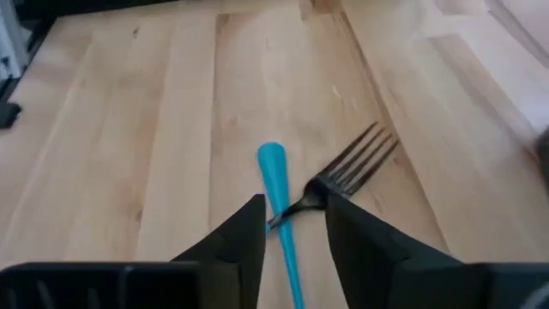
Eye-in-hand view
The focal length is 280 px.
If the gripper and the fork located at <352, 163> were listed in the camera's left-to-right order, would the fork located at <352, 163> come last? -> yes
If this photo were mirrored horizontally, on which side of the fork located at <352, 163> would the gripper appear, right or left? -> right
